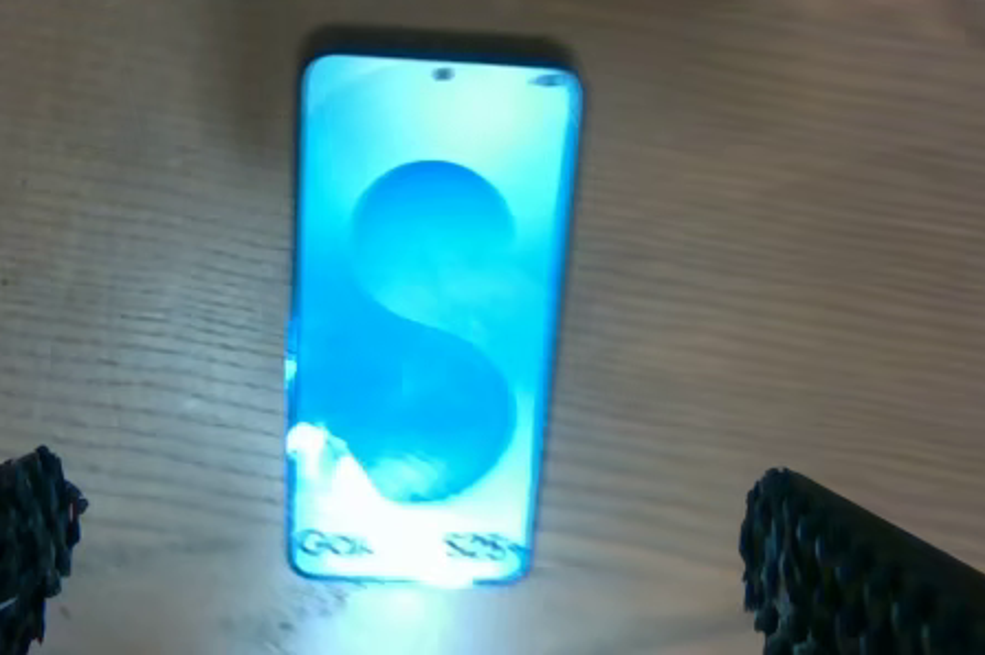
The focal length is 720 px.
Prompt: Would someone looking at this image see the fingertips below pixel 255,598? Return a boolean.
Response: False.

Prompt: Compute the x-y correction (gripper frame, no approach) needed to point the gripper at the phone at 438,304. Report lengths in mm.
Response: You'd move 9 mm right and 26 mm down.

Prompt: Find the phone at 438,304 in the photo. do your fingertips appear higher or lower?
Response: In the photo, the fingertips appear lower than the phone at 438,304.

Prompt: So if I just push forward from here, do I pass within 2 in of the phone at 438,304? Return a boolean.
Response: true

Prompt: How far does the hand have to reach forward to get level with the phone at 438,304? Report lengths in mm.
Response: 102 mm more.

